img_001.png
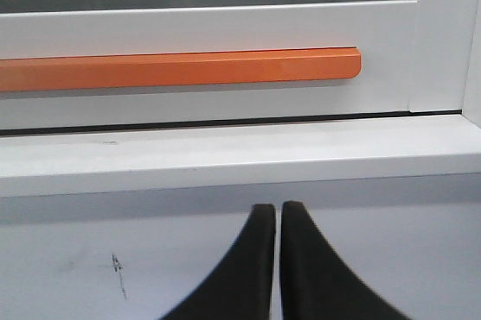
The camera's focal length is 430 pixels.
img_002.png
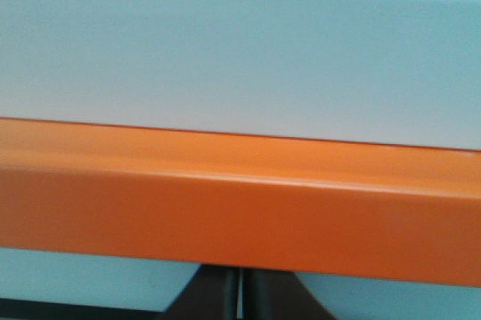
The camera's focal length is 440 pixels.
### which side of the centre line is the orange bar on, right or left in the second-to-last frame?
left

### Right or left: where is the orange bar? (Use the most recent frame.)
right

